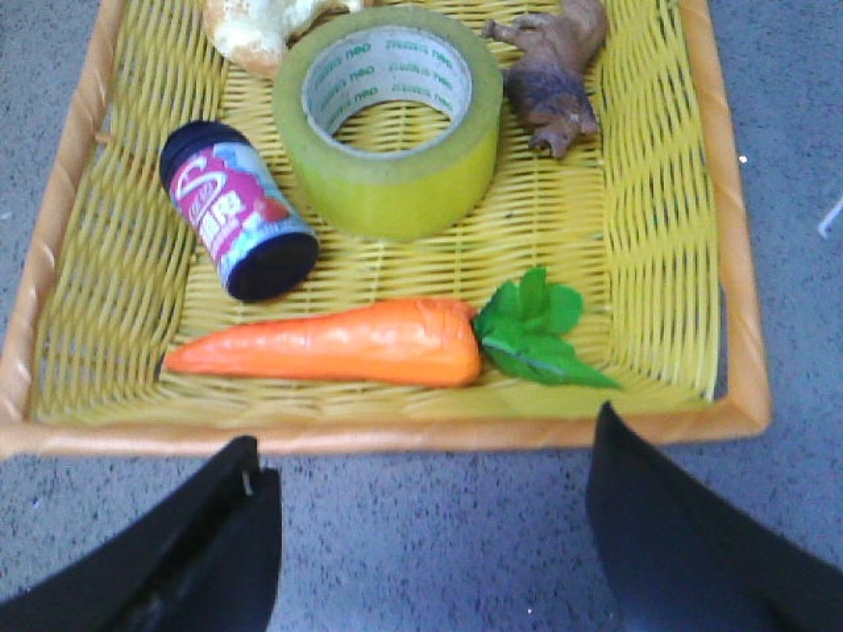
* **width of the dark can (m):** 0.043
* **distance from camera to the yellow basket (m):** 0.308
* **the tape distance from lens (m):** 0.341
* **the dark can located at <261, 246>–the yellow basket located at <636, 223> distance (m):** 0.174
